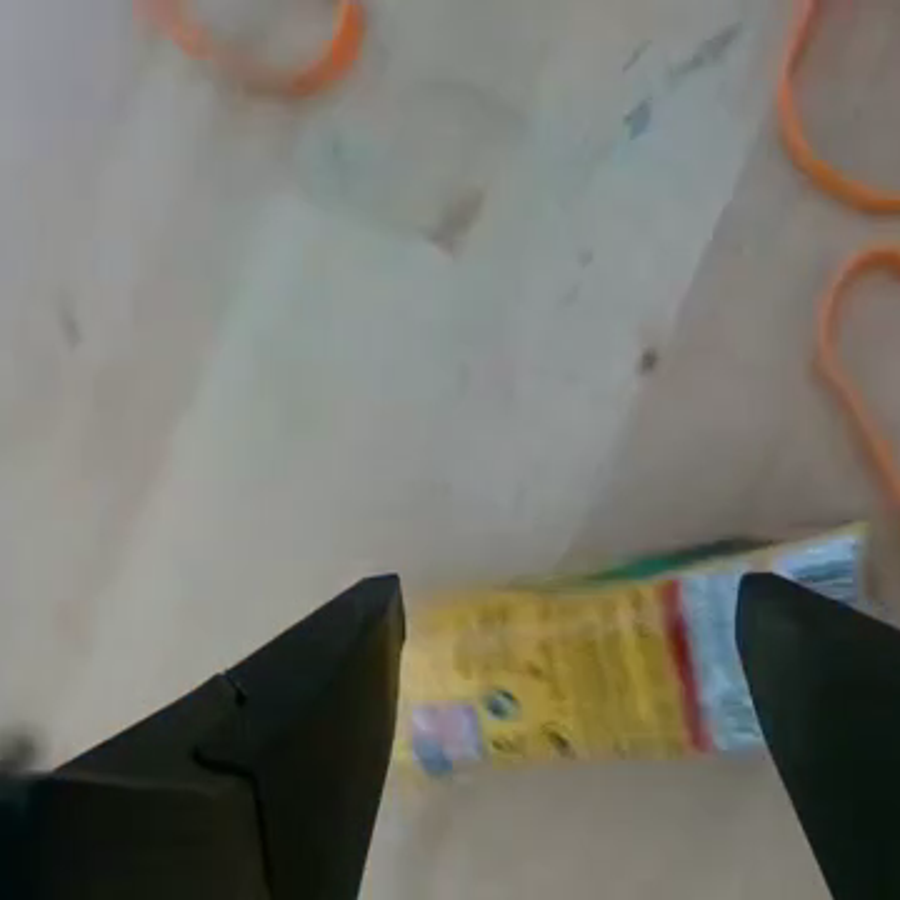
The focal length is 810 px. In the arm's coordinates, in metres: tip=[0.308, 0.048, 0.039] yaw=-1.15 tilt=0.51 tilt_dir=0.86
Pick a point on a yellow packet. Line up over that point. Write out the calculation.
Yellow packet: at (631, 661)
Spot straight below the gripper: (603, 586)
Gap right in the image ≈ 0.005 m
Gap up in the image ≈ -0.013 m
Image right, in the arm's axes = (cos(yaw), sin(yaw)) = (cos(-1.15), sin(-1.15)) = (0.408, -0.913)
Image up, in the arm's axes = (-sin(yaw), cos(yaw)) = (0.913, 0.408)
Move = gap right × image right + gap up × image up = 0.005 × (0.408, -0.913) + (-0.013) × (0.913, 0.408) = (-0.010, -0.010) m
Target = tip + move = (0.308, 0.048) + (-0.010, -0.010) = (0.298, 0.038) m
Distance to move = √((-0.010)² + (-0.010)²) = 0.014 m
Already lined up (within 0.02 m)? 0.014 < 0.02, so yes
